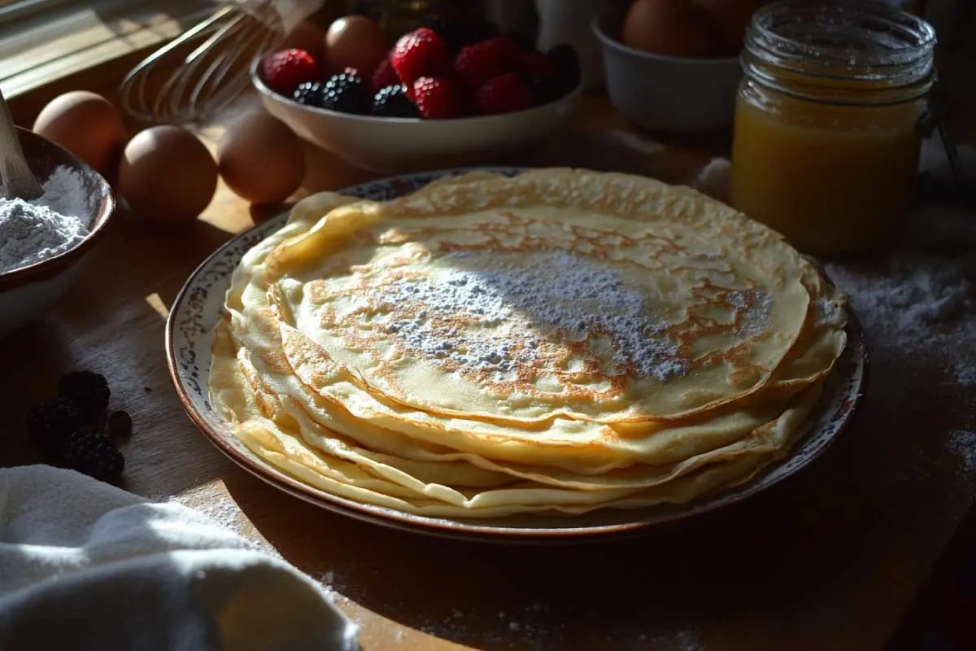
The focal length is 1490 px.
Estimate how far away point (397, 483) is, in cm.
55.7
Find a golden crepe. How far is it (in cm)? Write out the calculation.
Location: (521, 344)
Endpoints: (214, 349), (843, 339)
Size in the image = sqrt((843 - 214)^2 + (349 - 339)^2) = 629 px
Real size: about 26.1 cm
Depth = focal length * real size / size in the image = 1490 * 26.1 / 629 = 61.8 cm
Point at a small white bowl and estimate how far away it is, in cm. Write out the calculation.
Location: (415, 133)
Endpoints: (265, 107), (561, 127)
Size in the image = sqrt((561 - 265)^2 + (127 - 107)^2) = 297 px
Real size: about 15.6 cm
Depth = focal length * real size / size in the image = 1490 * 15.6 / 297 = 78.3 cm
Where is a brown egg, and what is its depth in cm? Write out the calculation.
Location: (167, 175)
Endpoints: (137, 133), (196, 216)
Size in the image = sqrt((196 - 137)^2 + (216 - 133)^2) = 102 px
Real size: about 5.0 cm
Depth = focal length * real size / size in the image = 1490 * 5.0 / 102 = 73.0 cm
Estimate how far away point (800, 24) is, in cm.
76.4
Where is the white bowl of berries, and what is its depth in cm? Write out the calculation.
Location: (424, 101)
Endpoints: (265, 107), (579, 94)
Size in the image = sqrt((579 - 265)^2 + (107 - 94)^2) = 314 px
Real size: about 16.5 cm
Depth = focal length * real size / size in the image = 1490 * 16.5 / 314 = 78.3 cm
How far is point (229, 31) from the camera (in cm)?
90.2
